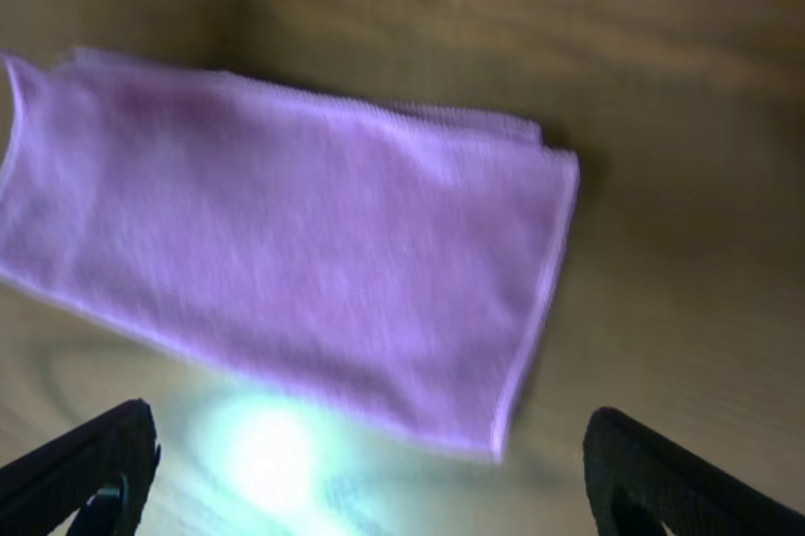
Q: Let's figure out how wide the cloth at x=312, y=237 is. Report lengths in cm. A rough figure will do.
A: I'd put it at 15 cm.
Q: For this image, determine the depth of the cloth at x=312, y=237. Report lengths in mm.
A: Estimated at 244 mm.
